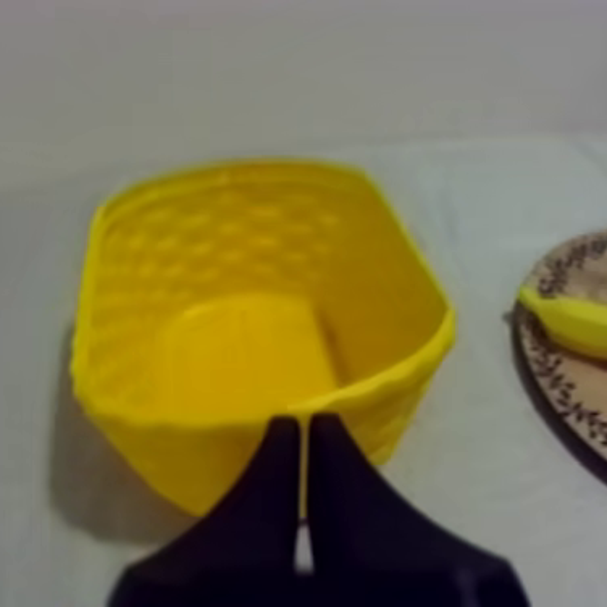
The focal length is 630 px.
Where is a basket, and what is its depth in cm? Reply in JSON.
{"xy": [267, 312], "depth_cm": 48.6}
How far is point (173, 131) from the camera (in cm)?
66.8
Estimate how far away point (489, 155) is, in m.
0.681
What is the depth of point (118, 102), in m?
0.639
